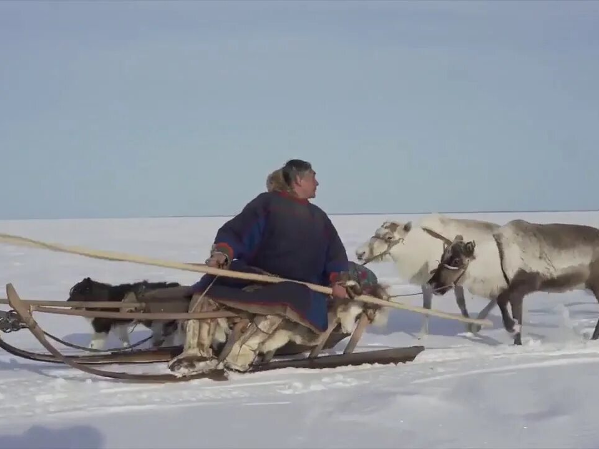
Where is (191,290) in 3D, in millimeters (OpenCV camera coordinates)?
(-903, 553, 6191)

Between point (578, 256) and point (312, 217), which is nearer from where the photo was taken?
point (312, 217)

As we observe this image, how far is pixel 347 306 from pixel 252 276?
1.14 metres

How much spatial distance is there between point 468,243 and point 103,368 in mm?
4244

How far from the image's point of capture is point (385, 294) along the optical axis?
6.62 meters

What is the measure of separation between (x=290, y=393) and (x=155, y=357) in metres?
1.66

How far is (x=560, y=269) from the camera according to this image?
27.5ft

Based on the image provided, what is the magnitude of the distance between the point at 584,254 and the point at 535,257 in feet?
2.32

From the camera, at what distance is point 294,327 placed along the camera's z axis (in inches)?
239

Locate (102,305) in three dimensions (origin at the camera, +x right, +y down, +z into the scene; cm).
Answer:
(-158, 65, 592)

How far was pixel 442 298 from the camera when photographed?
540 inches

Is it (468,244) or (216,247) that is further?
(468,244)

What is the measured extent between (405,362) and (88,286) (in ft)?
10.9

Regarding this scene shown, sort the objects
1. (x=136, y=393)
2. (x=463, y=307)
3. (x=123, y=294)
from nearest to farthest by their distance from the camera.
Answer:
(x=136, y=393), (x=123, y=294), (x=463, y=307)

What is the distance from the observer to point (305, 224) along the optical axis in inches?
236

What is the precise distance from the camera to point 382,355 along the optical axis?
6.52m

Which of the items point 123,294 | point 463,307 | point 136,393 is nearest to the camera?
point 136,393

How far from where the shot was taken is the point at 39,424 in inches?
185

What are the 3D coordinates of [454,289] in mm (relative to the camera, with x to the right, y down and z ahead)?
(1938, 807, 9173)

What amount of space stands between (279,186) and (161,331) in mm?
2324

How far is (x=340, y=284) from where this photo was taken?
6.04 m

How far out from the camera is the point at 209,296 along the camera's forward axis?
5.87 meters
